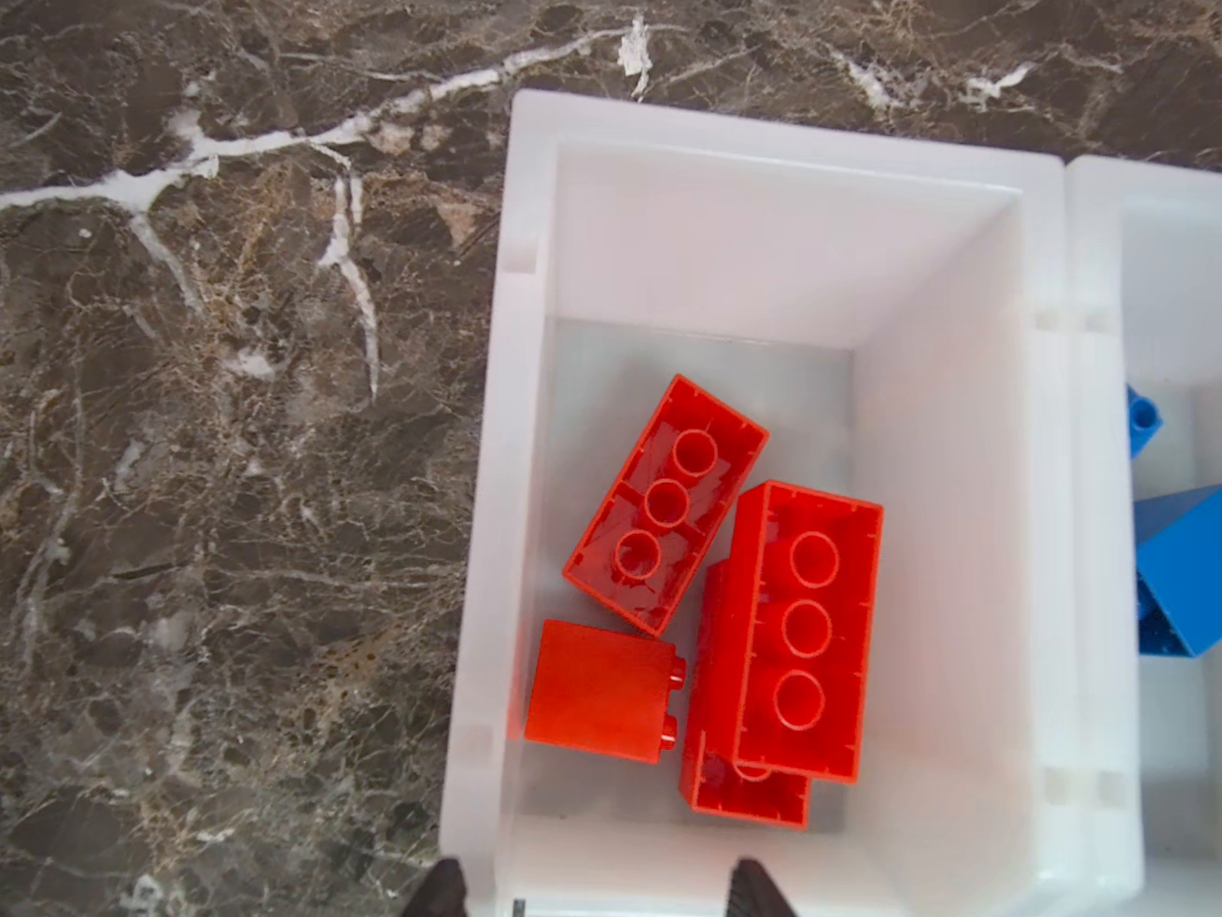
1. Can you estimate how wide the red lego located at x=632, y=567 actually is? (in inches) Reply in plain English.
To grasp the red lego located at x=632, y=567, the gripper must open about 1.2 inches.
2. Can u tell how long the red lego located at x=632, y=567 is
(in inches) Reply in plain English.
The real-world length of the red lego located at x=632, y=567 comes to approximately 2.5 inches.
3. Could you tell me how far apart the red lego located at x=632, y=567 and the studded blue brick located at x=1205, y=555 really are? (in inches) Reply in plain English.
The distance of the red lego located at x=632, y=567 from the studded blue brick located at x=1205, y=555 is about 6.3 inches.
